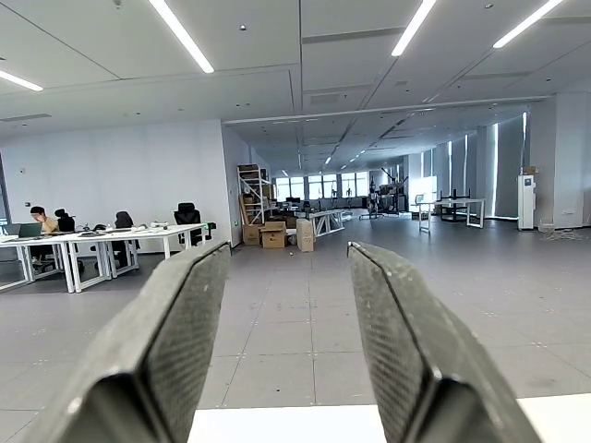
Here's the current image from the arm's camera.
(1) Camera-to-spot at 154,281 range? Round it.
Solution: Around 3 inches
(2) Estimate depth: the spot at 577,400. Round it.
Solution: Around 16 inches
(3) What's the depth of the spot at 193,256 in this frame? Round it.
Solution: Around 3 inches
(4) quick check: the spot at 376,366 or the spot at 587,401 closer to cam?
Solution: The spot at 376,366
